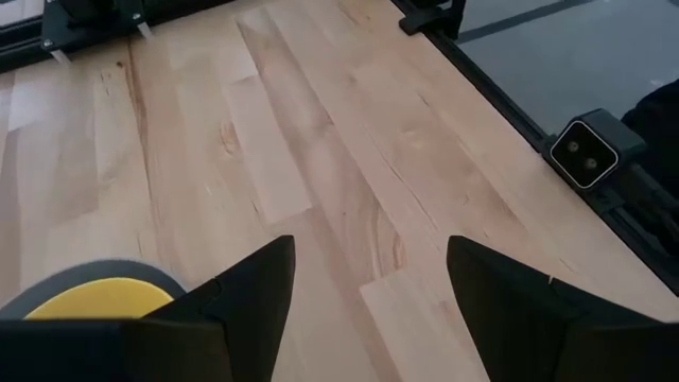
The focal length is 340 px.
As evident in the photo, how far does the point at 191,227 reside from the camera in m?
0.290

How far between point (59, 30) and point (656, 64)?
85.51 inches

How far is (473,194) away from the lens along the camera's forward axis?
0.948 ft

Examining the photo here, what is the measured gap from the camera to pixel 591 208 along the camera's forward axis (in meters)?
0.279

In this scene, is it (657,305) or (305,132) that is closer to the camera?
(657,305)

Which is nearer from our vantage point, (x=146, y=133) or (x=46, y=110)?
(x=146, y=133)

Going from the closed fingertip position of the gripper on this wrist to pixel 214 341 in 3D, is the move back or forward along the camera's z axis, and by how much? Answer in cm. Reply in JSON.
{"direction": "back", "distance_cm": 5.4}

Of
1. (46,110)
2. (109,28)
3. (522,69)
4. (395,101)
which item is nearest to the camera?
(395,101)

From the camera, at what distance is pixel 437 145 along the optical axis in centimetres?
31.8

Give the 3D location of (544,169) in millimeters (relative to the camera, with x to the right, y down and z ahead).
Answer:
(178, -22, 301)

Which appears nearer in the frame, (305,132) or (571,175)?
(571,175)

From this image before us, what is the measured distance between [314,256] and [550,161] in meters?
0.220

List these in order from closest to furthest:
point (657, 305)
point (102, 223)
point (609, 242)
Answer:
point (657, 305)
point (609, 242)
point (102, 223)

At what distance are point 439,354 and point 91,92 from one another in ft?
1.474

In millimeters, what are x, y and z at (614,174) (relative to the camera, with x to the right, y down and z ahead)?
(201, -15, 251)

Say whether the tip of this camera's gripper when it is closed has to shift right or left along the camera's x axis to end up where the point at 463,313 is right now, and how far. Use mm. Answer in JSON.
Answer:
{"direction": "right", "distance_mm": 24}

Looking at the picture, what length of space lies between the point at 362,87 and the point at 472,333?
31.2 centimetres

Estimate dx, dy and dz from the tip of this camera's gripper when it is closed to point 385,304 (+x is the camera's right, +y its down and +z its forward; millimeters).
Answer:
(21, 60, 137)

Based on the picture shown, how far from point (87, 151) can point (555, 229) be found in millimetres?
441

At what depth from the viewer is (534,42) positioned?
1699 mm

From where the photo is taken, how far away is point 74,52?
1.414 feet

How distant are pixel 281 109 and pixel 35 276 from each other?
0.255 meters

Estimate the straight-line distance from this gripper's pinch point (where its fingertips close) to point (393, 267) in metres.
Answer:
0.158

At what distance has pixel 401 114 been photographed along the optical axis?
0.341m

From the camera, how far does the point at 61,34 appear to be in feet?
1.365

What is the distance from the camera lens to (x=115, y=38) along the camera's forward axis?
0.442 meters

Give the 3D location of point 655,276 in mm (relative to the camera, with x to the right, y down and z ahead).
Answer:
(229, 60, 249)
